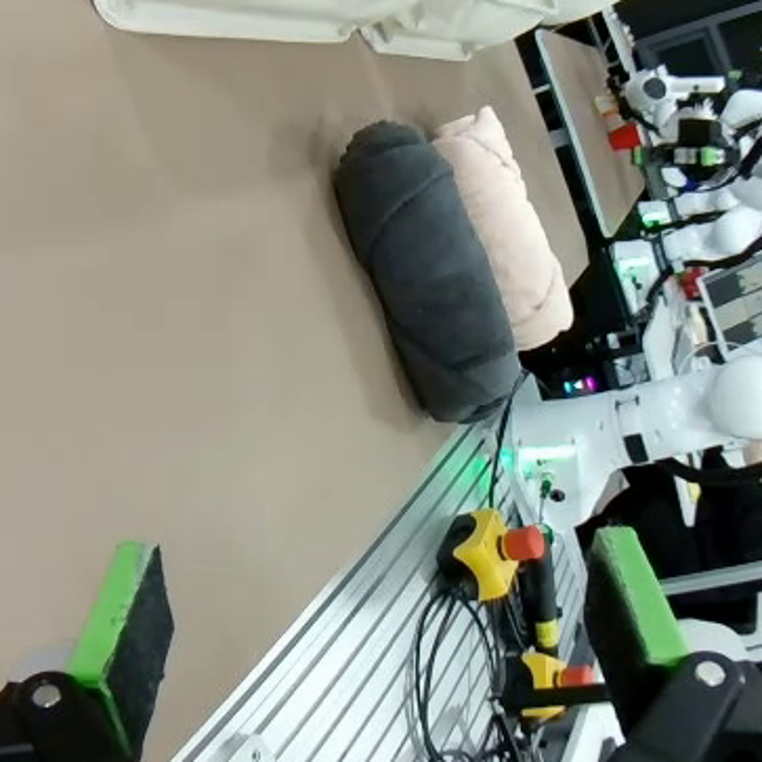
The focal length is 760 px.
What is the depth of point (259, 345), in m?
0.399
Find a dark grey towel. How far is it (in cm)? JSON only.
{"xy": [412, 236], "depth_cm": 48.5}
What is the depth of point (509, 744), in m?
0.809
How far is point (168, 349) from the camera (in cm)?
34.1
